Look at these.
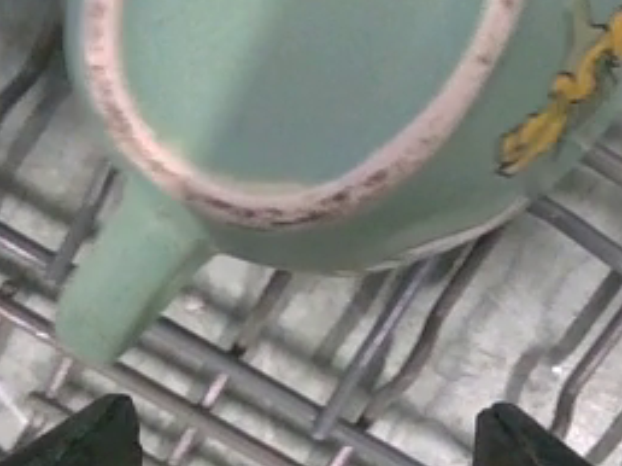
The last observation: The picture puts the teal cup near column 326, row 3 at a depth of 98 millimetres.
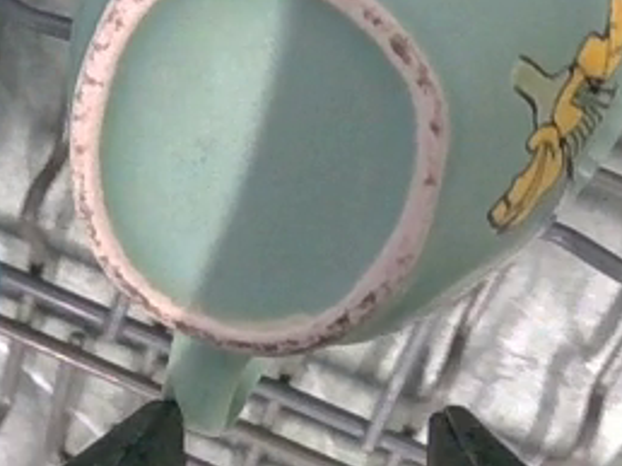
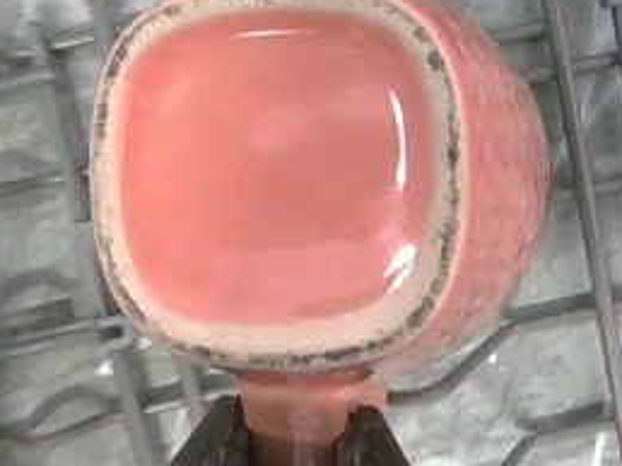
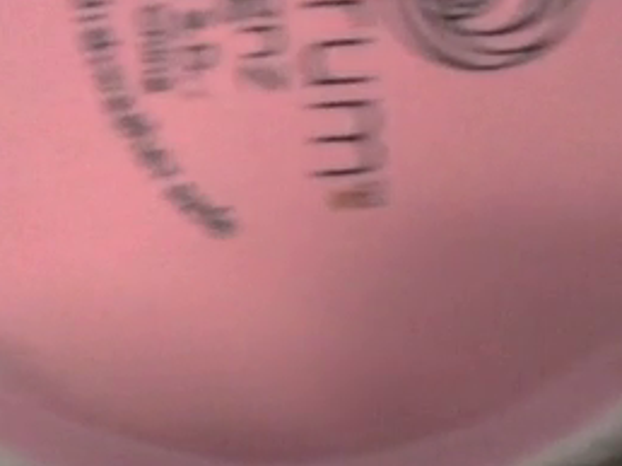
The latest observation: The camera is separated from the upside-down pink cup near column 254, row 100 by 56 millimetres.
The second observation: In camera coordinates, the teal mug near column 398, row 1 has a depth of 100 millimetres.
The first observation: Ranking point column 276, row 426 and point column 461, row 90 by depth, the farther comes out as point column 276, row 426.
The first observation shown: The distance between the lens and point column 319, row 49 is 99 millimetres.
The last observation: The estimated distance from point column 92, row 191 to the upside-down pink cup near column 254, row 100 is 11 millimetres.
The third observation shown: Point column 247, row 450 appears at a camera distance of 125 millimetres.
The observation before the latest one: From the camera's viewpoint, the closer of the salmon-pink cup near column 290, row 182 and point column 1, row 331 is the salmon-pink cup near column 290, row 182.
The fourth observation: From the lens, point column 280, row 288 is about 56 millimetres away.
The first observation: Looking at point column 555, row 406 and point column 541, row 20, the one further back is point column 555, row 406.
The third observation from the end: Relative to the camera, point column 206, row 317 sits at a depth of 113 millimetres.
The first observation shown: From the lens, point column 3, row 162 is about 187 millimetres away.
